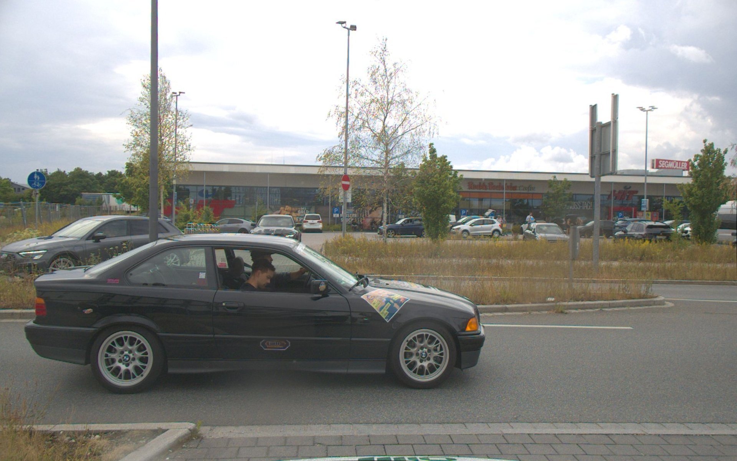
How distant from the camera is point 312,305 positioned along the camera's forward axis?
560 cm

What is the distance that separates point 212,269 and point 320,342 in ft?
5.86

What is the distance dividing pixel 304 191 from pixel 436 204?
41102 millimetres

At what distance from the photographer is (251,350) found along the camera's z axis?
5458 mm

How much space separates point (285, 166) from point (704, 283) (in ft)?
170

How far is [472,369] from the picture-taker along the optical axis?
21.2 ft

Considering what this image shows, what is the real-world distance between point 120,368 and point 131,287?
1.06 m

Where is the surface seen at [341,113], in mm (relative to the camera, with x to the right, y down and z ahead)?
(-1307, -4265, 24550)

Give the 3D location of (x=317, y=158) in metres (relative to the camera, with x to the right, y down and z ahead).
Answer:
(-2.23, -2.54, 24.23)

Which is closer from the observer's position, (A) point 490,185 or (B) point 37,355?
(B) point 37,355

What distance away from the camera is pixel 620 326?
898 centimetres

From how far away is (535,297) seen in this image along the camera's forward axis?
1062cm

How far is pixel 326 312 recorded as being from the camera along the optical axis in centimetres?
568

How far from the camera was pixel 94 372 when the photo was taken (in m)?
5.44

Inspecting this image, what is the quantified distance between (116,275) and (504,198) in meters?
69.0

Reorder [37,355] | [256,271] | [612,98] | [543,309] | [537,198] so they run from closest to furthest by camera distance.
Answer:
[37,355], [256,271], [543,309], [612,98], [537,198]

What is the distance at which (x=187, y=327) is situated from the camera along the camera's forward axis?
543 cm

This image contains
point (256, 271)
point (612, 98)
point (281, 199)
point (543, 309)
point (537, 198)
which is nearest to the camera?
point (256, 271)

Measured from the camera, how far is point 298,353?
18.4ft

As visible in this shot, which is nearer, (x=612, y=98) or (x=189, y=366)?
(x=189, y=366)

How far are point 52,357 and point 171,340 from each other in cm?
103

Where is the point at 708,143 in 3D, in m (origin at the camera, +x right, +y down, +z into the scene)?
(15.85, -3.75, 29.46)
